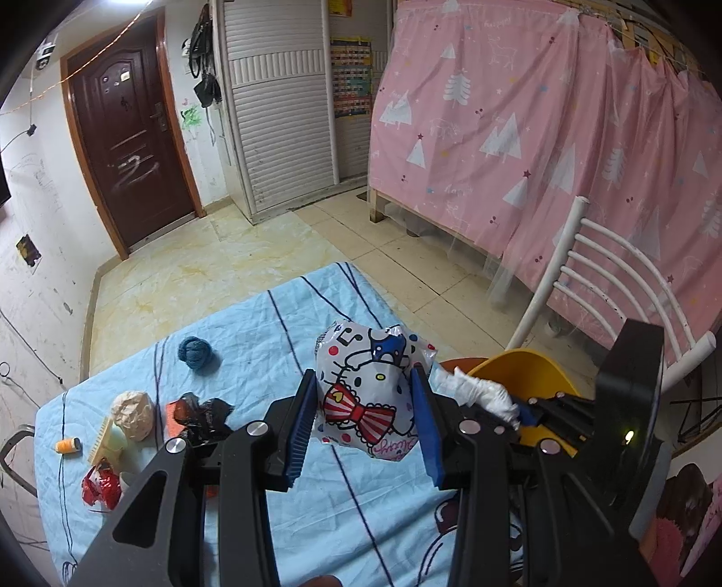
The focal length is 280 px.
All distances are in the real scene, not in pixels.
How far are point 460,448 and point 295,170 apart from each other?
6.815 ft

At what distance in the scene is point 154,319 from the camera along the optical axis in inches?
50.33

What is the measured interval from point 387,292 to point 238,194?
133.5 cm

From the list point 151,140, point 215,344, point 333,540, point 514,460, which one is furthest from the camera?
point 151,140

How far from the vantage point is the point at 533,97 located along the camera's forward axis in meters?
0.71

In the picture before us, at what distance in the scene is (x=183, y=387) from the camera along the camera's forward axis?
23.5 centimetres

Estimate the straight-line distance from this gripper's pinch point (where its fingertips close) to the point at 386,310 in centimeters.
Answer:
17.5

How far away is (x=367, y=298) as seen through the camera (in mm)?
312

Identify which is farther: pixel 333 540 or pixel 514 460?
pixel 333 540

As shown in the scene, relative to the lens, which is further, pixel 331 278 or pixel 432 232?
pixel 432 232

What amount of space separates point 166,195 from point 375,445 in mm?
2553

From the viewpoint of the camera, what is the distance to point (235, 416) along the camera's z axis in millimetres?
220

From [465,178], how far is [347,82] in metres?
1.30

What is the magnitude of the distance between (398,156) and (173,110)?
5.800 ft

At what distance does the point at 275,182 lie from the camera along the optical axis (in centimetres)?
176.5

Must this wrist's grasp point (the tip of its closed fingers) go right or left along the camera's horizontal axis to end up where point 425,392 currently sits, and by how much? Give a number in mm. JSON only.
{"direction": "right", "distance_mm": 24}

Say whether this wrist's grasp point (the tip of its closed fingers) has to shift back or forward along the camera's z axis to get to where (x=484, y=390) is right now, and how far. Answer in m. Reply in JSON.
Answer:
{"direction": "forward", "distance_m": 0.058}

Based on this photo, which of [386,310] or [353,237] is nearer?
[386,310]

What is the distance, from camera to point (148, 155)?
1453 mm

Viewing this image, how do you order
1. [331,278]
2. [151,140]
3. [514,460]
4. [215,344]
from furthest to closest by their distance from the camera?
[151,140], [331,278], [215,344], [514,460]

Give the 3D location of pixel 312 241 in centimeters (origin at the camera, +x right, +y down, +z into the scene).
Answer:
(-31.3, -41.3, 168.6)

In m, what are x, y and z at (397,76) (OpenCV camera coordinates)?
(0.187, -1.245, 1.097)

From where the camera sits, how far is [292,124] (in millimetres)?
1537

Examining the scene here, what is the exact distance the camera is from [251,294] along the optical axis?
1388 mm

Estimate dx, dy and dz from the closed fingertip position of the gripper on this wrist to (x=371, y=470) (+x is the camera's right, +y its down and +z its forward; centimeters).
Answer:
(0.7, 9.2, 6.0)

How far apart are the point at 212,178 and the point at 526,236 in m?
2.33

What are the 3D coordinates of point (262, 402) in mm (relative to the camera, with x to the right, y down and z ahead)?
(-91, 86, 231)
